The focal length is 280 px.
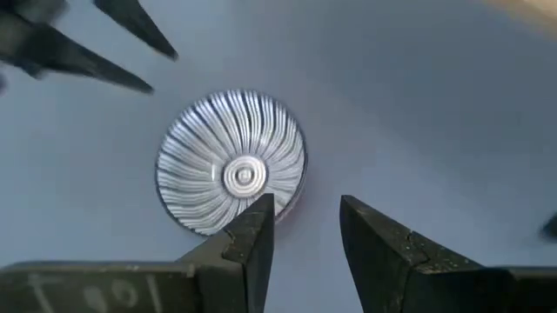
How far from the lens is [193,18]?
35.9cm

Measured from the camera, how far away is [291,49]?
31.1 centimetres

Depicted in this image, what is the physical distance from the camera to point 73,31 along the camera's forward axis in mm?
386

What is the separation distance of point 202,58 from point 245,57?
53mm

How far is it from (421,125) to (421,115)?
1.1cm

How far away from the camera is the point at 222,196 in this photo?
24.7cm

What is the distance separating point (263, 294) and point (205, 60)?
0.300 m

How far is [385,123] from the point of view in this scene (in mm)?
254

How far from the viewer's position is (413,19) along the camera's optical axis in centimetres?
29.7

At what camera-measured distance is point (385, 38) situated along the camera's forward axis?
0.963 feet

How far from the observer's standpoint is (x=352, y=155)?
24.6cm

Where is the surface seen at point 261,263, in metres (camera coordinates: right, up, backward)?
(-0.006, -0.029, -0.079)

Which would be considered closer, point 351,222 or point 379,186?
point 351,222

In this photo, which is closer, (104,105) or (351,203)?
(351,203)

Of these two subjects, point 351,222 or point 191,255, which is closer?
point 191,255

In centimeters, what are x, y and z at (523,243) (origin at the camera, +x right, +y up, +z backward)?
(17.0, -5.9, -19.7)

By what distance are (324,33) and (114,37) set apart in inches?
10.77

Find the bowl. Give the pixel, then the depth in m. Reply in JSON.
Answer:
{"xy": [231, 163], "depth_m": 0.256}
